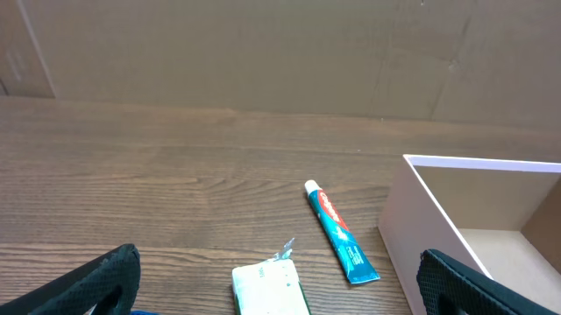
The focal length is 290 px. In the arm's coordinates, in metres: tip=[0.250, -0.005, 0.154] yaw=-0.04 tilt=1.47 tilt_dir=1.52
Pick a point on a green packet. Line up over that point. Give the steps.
Green packet: at (266, 281)
Where the gripper would land: below the image
Offset right in the image ≈ 0.001 m
Offset up in the image ≈ 0.085 m
Image right, in the arm's axes = (cos(yaw), sin(yaw)) = (cos(-0.04), sin(-0.04)) = (0.999, -0.040)
Image up, in the arm's axes = (-sin(yaw), cos(yaw)) = (0.040, 0.999)
Move = offset right × image right + offset up × image up = 0.001 × (0.999, -0.040) + 0.085 × (0.040, 0.999) = (0.004, 0.085) m
Target = tip + move = (0.250, -0.005) + (0.004, 0.085) = (0.254, 0.080) m
Length of the move = √(0.004² + 0.085²) = 0.085 m
Lined up already (within 0.02 m)? 0.085 ≥ 0.02, so no
